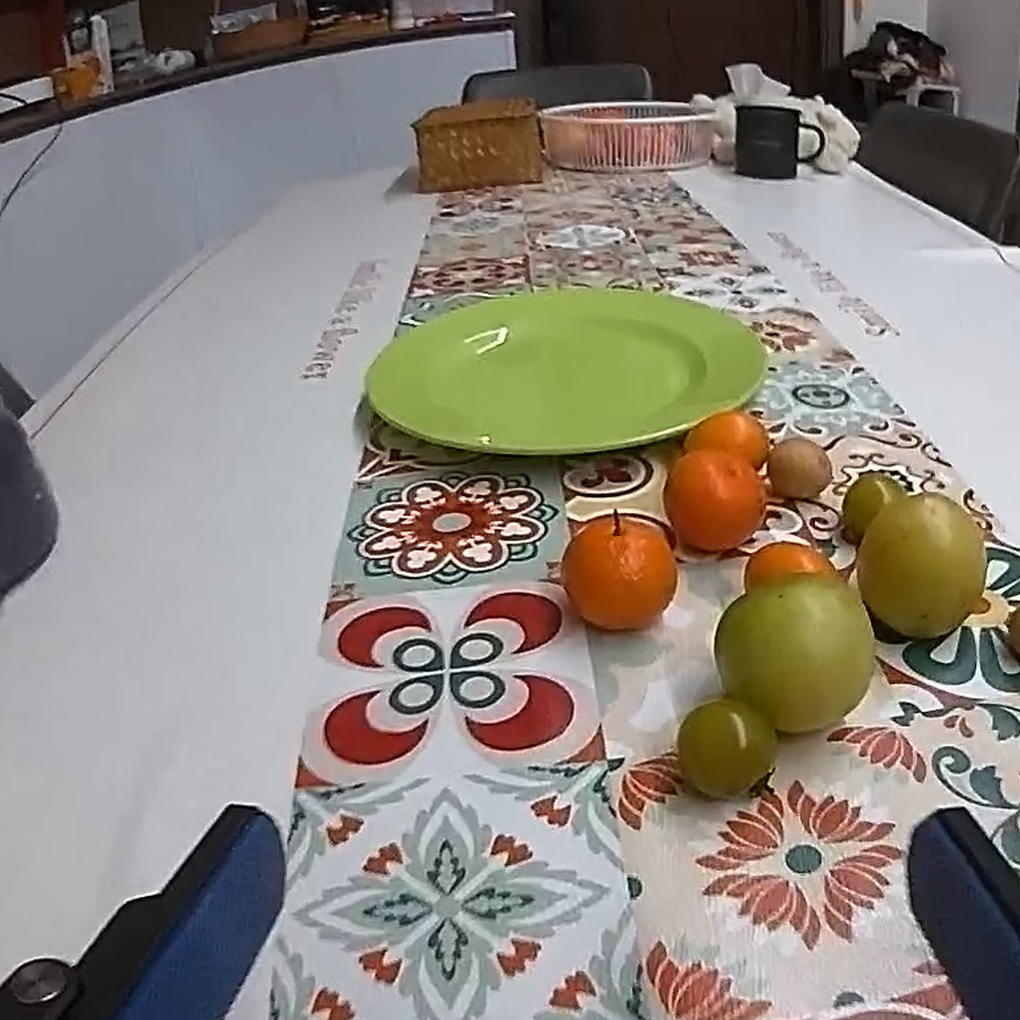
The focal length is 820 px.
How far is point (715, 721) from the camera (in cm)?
22.4
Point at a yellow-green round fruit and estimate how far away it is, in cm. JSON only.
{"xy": [924, 553], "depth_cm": 25.8}
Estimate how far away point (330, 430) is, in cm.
42.4
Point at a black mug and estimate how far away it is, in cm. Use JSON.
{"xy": [770, 135], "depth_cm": 90.2}
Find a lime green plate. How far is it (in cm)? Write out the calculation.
Location: (572, 368)
Opposite edges: (368, 371), (764, 371)
Apparent span = 764 - 368 = 396 px
Real span ~ 21.7 cm
Depth = focal length * real span / apparent span = 820 * 21.7 / 396 = 44.9 cm
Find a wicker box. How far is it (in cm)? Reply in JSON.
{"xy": [468, 147], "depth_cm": 90.0}
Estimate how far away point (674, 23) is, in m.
2.04
